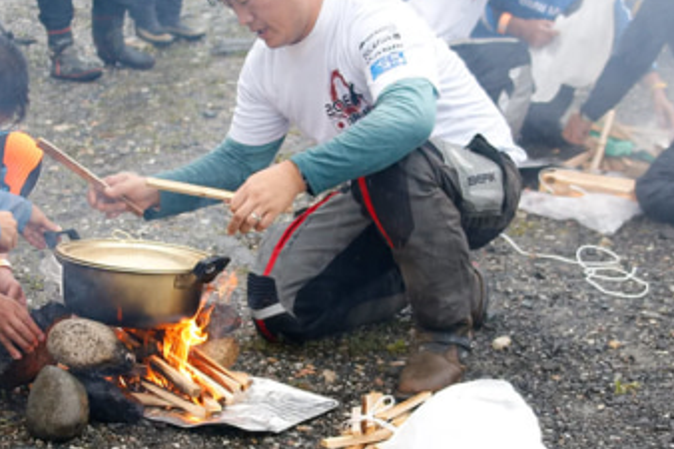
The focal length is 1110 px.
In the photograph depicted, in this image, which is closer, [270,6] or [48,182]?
[270,6]

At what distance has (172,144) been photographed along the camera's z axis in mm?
5995

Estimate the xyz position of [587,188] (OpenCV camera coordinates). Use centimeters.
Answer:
(126, -18, 570)

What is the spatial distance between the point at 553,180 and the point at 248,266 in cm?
183

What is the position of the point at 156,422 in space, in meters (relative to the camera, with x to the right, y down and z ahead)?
(-0.56, 0.62, 3.45)

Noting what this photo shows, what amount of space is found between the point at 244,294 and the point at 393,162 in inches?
49.7

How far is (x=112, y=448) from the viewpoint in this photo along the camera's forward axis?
3.30 m

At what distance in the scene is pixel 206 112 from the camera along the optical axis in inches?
255

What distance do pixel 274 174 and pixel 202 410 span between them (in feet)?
2.59

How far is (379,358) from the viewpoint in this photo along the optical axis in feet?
13.3

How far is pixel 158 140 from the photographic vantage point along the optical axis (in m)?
6.05

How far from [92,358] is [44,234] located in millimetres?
643

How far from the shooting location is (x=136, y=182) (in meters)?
3.67

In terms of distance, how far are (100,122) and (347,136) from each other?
10.8 ft

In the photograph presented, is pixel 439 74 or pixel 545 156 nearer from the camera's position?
pixel 439 74

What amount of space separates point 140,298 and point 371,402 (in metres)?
0.81

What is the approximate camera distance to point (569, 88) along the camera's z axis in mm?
6351

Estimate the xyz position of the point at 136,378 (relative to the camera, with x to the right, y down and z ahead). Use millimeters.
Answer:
(-647, 496, 3560)

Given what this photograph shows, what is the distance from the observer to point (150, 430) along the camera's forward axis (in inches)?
135

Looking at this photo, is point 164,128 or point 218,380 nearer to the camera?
point 218,380

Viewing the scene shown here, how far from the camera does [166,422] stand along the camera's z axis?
3.43 meters
